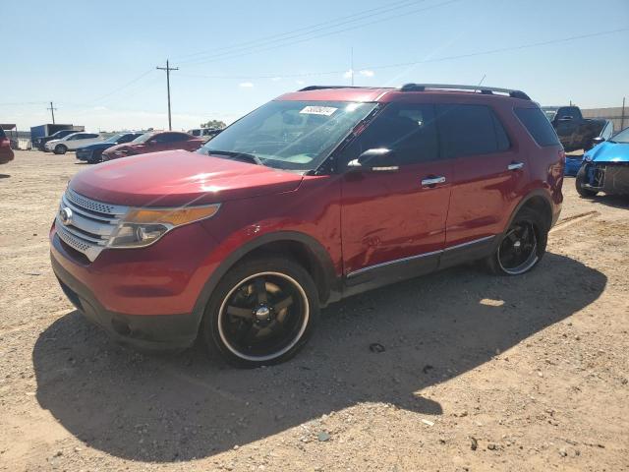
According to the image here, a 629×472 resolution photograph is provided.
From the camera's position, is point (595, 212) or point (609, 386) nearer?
point (609, 386)

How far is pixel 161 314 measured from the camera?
8.99 feet

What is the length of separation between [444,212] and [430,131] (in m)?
0.70

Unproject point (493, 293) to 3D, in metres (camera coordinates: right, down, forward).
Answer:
(1.75, 0.56, 4.64)

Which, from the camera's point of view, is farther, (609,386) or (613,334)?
(613,334)

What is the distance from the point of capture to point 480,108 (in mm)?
4508

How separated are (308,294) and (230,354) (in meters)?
0.65

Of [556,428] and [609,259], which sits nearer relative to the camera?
[556,428]

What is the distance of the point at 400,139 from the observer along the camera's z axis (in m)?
3.77

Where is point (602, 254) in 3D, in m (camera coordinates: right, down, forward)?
(3.58, 0.23, 5.91)

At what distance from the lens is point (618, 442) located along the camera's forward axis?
2.59 meters

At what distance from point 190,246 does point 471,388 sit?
1.98 m

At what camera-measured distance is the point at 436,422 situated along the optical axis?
272cm

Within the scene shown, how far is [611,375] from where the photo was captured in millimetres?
3244

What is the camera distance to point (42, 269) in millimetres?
4969

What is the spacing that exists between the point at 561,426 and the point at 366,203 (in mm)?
1830

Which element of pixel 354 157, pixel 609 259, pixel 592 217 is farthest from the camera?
pixel 592 217

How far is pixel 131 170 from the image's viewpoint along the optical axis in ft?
10.7

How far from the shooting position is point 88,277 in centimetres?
277

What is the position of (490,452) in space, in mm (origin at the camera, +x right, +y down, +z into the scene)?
(922, 1133, 2488)

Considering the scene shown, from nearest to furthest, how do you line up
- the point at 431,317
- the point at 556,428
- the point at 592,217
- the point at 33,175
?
1. the point at 556,428
2. the point at 431,317
3. the point at 592,217
4. the point at 33,175

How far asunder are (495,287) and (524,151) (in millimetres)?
1386

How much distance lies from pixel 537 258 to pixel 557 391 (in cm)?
259
